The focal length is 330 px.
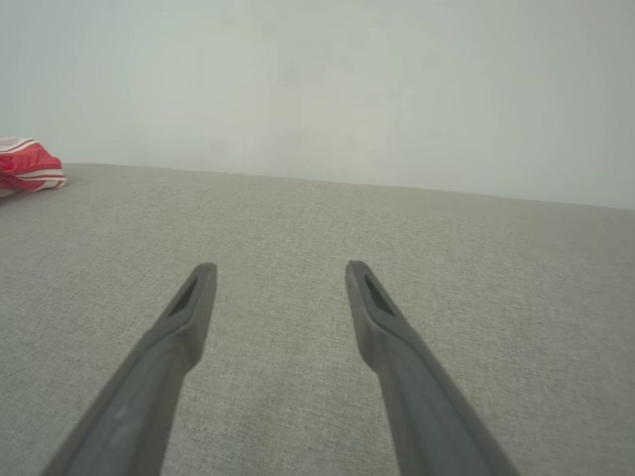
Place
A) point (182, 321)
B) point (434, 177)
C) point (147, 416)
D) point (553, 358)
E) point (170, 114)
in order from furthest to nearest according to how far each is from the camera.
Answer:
point (170, 114) → point (434, 177) → point (553, 358) → point (182, 321) → point (147, 416)

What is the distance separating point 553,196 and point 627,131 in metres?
0.12

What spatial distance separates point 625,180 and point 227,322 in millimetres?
614

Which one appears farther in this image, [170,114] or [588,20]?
[170,114]

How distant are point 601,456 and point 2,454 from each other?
323 millimetres

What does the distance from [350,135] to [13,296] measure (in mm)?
513

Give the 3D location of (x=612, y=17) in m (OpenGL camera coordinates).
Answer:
(0.367, 0.274, -0.425)

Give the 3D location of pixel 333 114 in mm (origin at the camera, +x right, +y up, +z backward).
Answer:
(27, 210, -569)

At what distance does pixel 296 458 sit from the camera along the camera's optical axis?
15.6 centimetres

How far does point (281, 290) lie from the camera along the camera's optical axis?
9.72 inches

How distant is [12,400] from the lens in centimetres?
17.7

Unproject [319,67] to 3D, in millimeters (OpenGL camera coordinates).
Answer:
(3, 273, -539)

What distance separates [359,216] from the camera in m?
0.34

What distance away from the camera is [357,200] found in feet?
1.25

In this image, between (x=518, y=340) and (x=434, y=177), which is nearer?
(x=518, y=340)

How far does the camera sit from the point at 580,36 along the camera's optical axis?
44.4 cm

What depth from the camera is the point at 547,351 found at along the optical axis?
0.21m

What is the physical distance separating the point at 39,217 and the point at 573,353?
1.707 ft

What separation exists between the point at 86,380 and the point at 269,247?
170 millimetres

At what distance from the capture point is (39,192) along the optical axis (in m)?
0.42

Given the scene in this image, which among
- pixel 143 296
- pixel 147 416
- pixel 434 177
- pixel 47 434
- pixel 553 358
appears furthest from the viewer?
pixel 434 177

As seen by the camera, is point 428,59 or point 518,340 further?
point 428,59

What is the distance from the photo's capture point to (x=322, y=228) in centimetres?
32.1
